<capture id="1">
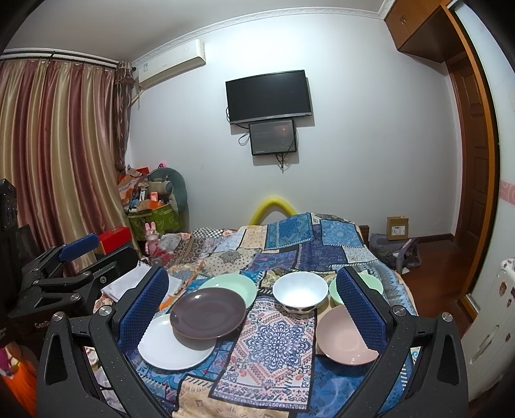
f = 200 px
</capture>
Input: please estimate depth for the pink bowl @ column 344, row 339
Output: About 32.8 cm
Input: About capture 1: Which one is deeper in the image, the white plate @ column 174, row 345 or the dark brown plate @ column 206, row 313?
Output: The dark brown plate
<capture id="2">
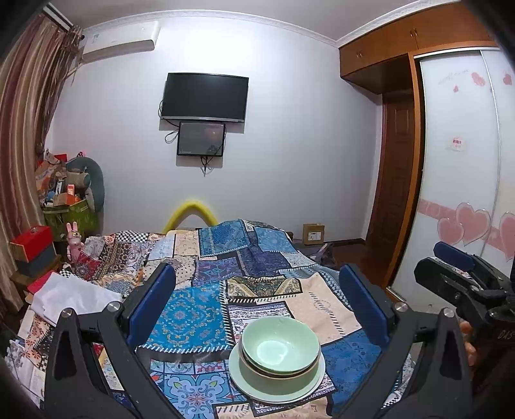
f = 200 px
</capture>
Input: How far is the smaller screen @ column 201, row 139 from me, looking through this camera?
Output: About 154.6 cm
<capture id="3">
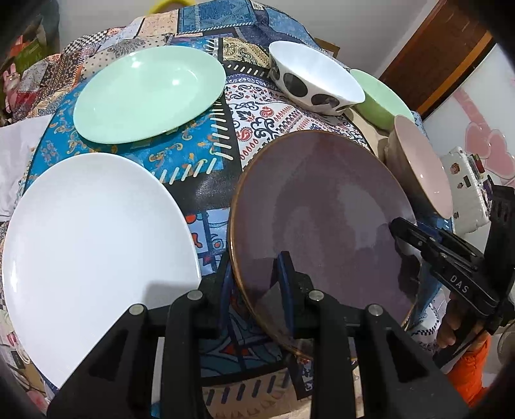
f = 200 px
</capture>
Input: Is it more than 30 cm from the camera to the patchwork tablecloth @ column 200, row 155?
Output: No
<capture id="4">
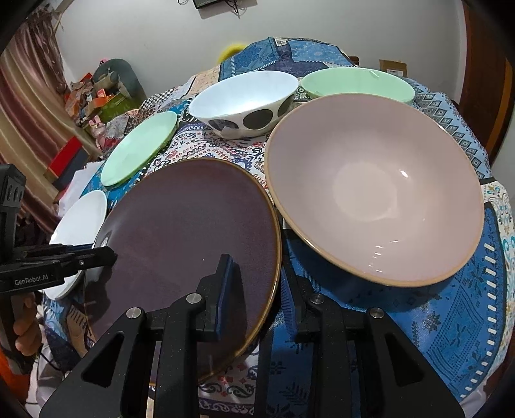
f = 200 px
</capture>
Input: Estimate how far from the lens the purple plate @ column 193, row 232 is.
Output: About 15.0 cm
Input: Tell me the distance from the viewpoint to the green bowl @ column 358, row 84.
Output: About 21.4 cm
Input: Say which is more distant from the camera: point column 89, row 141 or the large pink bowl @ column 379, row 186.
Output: Point column 89, row 141
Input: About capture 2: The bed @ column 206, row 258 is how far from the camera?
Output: About 90.3 cm
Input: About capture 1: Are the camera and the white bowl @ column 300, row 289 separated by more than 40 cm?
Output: Yes
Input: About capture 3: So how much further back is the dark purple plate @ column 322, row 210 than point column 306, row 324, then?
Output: About 8.8 cm
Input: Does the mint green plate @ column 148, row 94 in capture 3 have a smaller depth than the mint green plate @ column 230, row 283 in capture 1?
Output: Yes
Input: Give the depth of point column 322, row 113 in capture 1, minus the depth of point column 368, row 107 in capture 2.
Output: -48.6 cm
